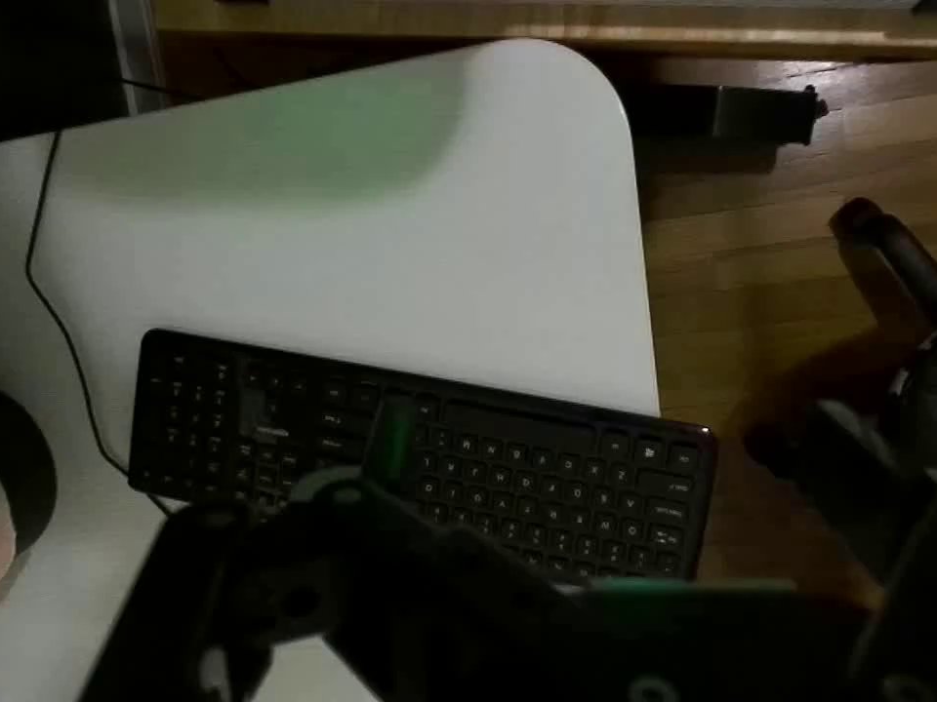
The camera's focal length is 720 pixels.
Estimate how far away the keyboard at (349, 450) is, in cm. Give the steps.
Actual span ≈ 44.8 cm
Opposite edges: (135, 412), (706, 515)
Span in pixels = √((706 - 135)² + (515 - 412)²) = 580 px
Depth = focal length × actual span / span in pixels = 720 × 44.8 / 580 = 55.6 cm
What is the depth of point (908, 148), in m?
1.12
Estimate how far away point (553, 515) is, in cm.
51.9
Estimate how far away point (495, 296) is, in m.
0.52
